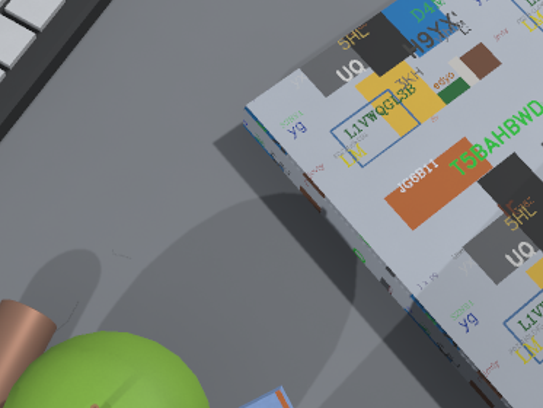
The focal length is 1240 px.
Q: Next, the distance between the point at column 114, row 72 and the point at column 475, row 126. In meters, please. No need to be exact.
A: 0.14 m.
Q: What's the depth to the point at column 258, row 117? In meters, please. No need to be exact.
A: 0.46 m.
Q: Measure the straight-line distance from the point at column 444, row 325 to the point at column 261, row 114. In meters, please. No need to be exact.
A: 0.10 m.
Q: What's the z-distance of the point at column 114, row 72 from the camera? In meters, please. No need to be exact.
A: 0.48 m.
Q: For this image, determine the depth of the point at column 444, row 325. In meters, please. No need to be exact.
A: 0.43 m.
